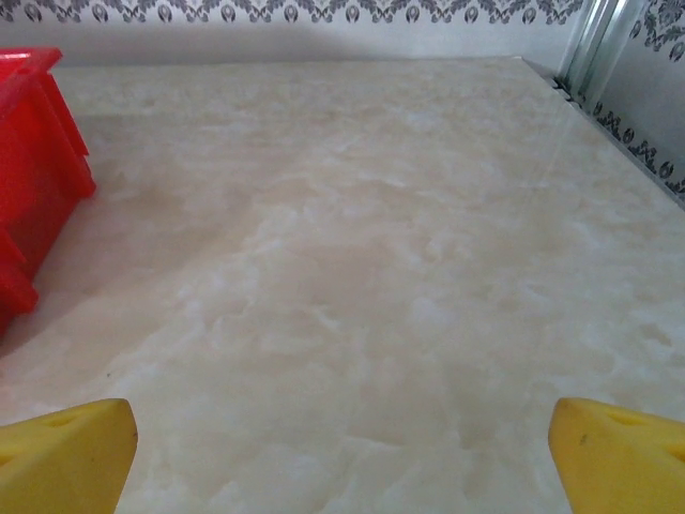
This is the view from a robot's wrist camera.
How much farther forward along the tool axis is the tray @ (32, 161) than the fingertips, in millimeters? 141 mm more.
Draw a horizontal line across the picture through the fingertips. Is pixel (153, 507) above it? No.
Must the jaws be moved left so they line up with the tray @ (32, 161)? yes
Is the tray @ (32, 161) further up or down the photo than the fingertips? In the photo, the tray @ (32, 161) appears further up.
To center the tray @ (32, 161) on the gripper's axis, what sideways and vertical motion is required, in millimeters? The gripper should go 155 mm to the left and 27 mm up.
